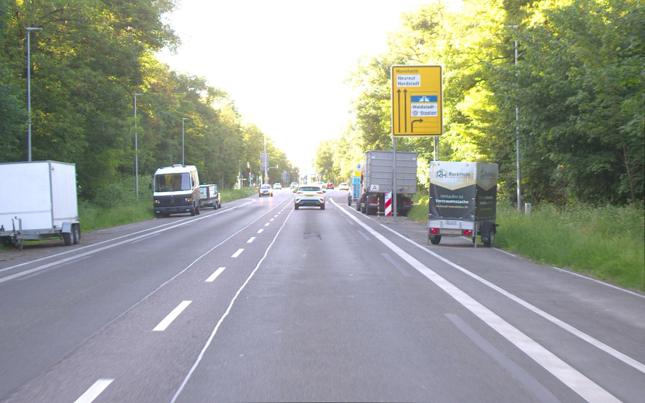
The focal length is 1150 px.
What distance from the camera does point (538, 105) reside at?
42.3 meters

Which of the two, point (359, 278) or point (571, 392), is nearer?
point (571, 392)

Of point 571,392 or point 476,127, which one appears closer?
point 571,392

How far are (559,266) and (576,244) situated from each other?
2.08 meters

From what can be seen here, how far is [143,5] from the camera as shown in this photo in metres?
65.3

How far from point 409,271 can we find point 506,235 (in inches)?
421

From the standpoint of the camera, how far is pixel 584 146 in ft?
144

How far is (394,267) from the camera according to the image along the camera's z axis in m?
21.6

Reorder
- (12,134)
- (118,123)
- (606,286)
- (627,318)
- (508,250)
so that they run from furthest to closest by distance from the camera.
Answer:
(118,123), (12,134), (508,250), (606,286), (627,318)

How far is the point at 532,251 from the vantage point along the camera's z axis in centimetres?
2636

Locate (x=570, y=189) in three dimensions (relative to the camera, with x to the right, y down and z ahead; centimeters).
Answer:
(1084, -35, 4978)

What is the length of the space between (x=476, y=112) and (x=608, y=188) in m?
24.7

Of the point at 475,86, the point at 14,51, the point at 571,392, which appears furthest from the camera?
the point at 475,86

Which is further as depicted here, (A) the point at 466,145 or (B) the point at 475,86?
(A) the point at 466,145

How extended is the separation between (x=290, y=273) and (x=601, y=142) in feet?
69.8

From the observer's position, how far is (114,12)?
66.4m

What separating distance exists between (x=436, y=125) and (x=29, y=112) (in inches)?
663

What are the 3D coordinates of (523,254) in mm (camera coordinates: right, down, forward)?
(4777, 1341, 27076)

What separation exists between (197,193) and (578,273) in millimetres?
41291

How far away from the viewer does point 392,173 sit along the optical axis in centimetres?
5615

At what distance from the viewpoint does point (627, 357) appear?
1051 cm

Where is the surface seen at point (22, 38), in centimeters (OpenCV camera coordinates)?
(-1455, -771, 5615)

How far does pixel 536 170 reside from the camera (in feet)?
167
